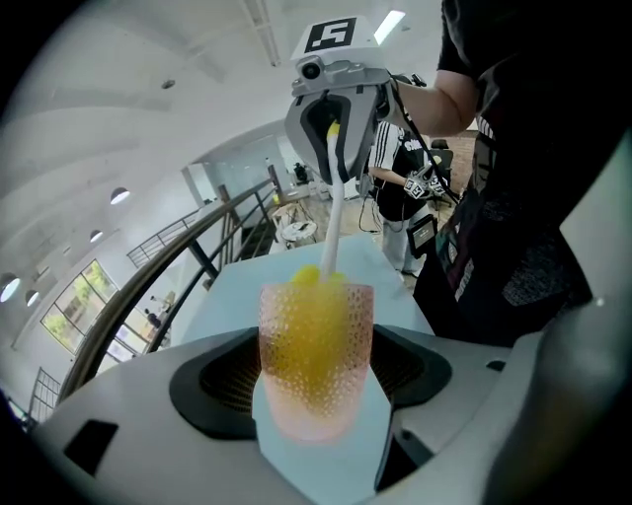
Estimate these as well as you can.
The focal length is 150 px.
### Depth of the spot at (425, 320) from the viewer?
0.313 m

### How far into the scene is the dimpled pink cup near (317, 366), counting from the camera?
0.064 m

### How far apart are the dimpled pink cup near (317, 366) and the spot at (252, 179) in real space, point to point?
5.376 m

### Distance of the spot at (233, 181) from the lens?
4.280 m

